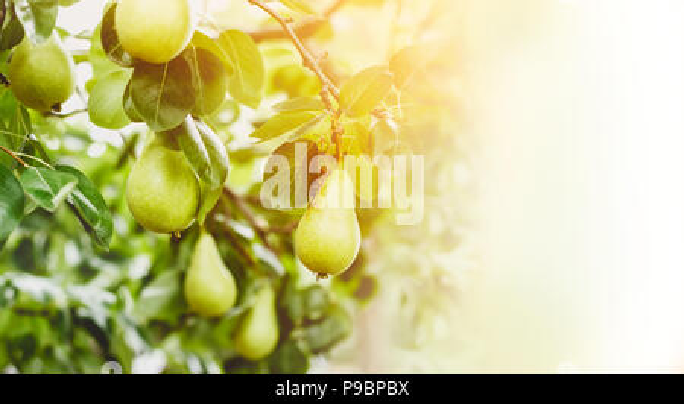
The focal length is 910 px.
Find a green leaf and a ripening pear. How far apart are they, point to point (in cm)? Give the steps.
Green leaf: at (90, 207), depth: about 76.4 cm
Ripening pear: at (330, 228), depth: about 79.9 cm
Difference across the image: about 20.1 cm
Depth difference = 79.9 - 76.4 = 3.5 cm
Straight-line distance = sqrt(difference across the image^2 + depth difference^2) = sqrt(20.1^2 + 3.5^2) = 20.4 cm
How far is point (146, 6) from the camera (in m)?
0.72
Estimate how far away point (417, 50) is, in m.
0.84
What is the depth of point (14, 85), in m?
0.87
